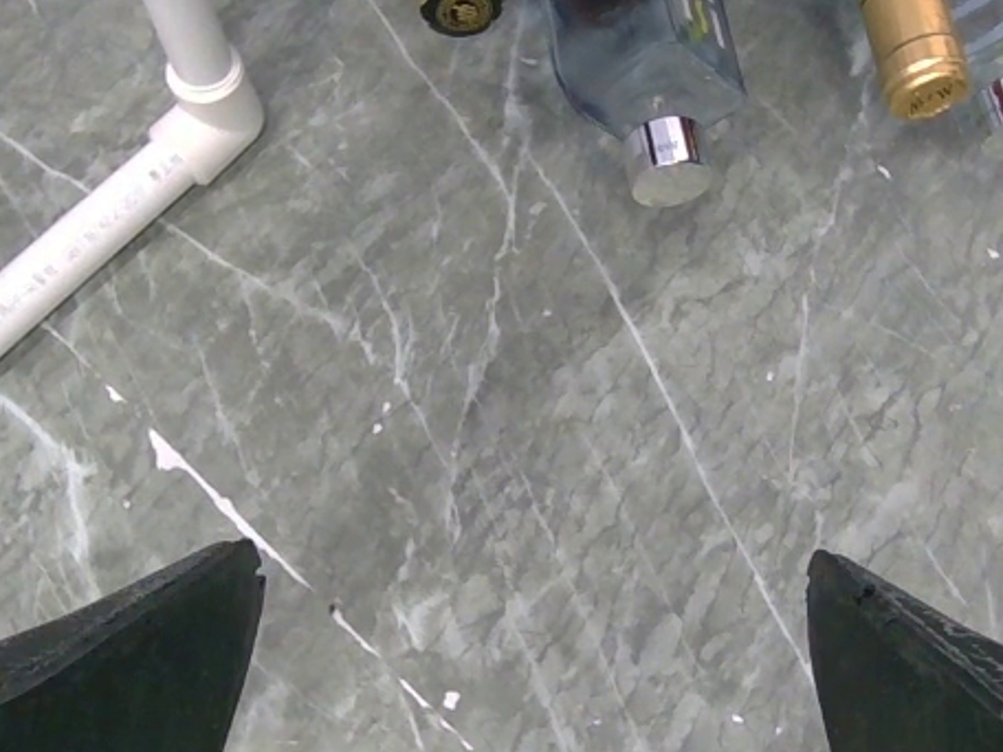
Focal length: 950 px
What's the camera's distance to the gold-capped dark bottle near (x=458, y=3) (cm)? The estimated depth of the gold-capped dark bottle near (x=458, y=3) from the camera is 31.1 centimetres.
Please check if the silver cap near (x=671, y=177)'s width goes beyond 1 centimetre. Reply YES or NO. YES
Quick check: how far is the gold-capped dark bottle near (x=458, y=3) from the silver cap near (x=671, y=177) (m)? The straight-line distance between the gold-capped dark bottle near (x=458, y=3) and the silver cap near (x=671, y=177) is 0.112 metres.
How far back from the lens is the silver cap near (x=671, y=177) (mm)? Measured from the camera, the silver cap near (x=671, y=177) is 383 millimetres away.
